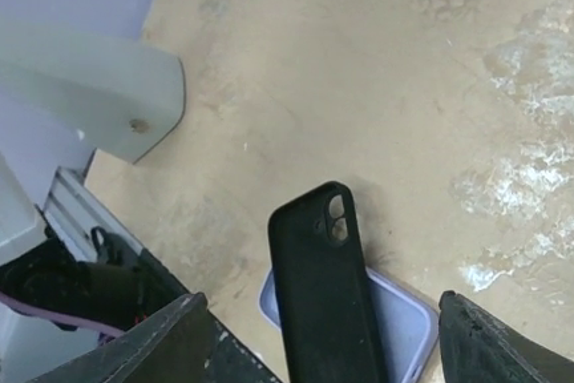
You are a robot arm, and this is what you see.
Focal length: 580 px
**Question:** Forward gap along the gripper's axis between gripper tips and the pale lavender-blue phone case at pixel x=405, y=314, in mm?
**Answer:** 131 mm ahead.

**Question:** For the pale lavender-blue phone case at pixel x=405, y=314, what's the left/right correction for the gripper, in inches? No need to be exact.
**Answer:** 2 in right to line up with the pale lavender-blue phone case at pixel x=405, y=314.

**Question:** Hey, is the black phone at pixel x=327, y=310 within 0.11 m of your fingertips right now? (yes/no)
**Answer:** No.

